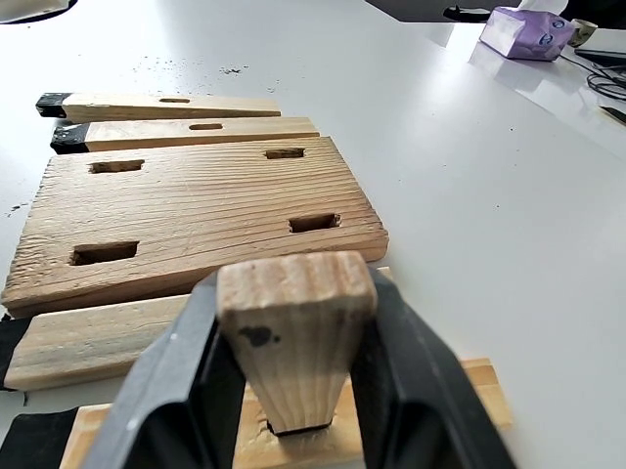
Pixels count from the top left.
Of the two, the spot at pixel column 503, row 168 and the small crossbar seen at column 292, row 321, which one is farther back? The spot at pixel column 503, row 168
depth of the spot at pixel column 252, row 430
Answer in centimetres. 11.1 cm
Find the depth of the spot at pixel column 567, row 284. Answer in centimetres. 21.3 cm
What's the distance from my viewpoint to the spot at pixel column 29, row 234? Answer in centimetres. 15.4 cm
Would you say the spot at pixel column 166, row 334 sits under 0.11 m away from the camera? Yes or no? Yes
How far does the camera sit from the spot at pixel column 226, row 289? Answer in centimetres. 6.3 cm
